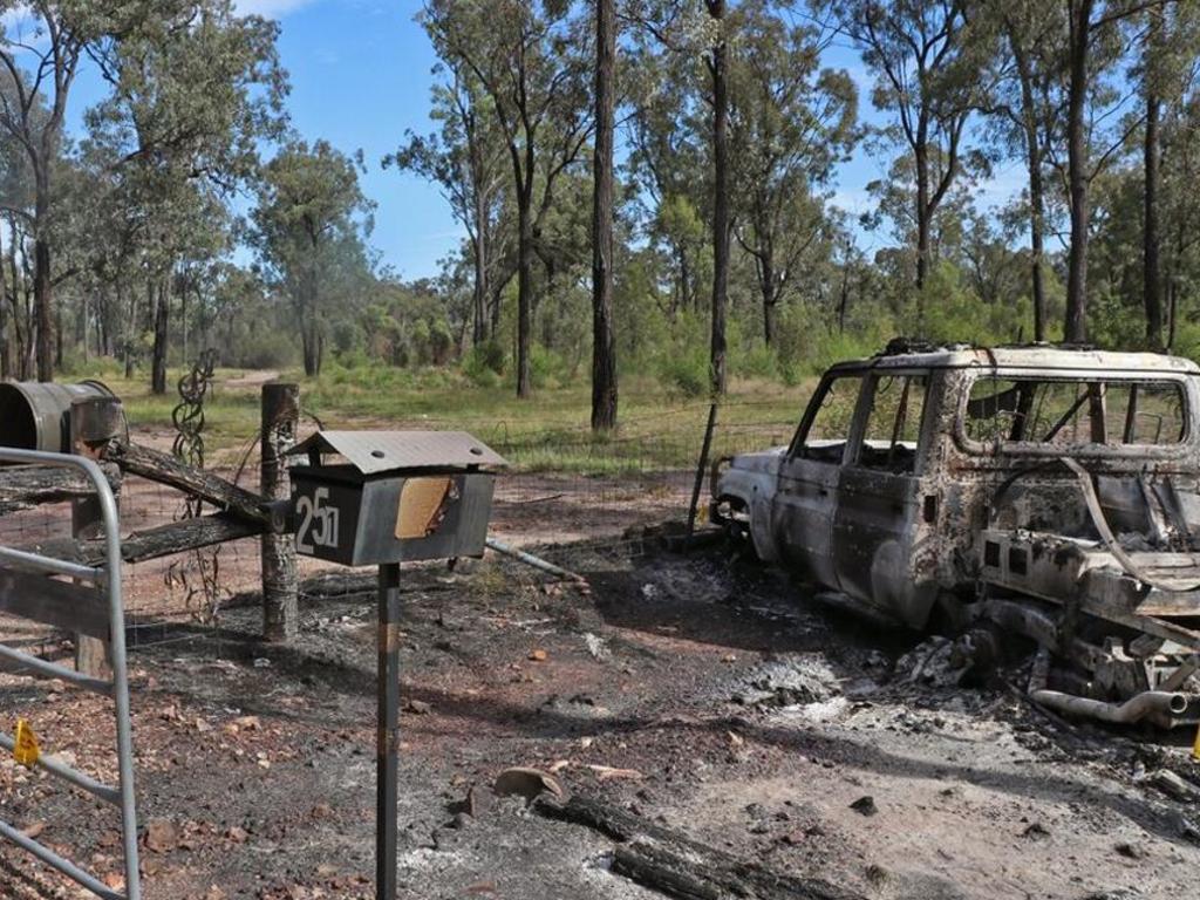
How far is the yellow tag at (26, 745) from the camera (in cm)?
299.6
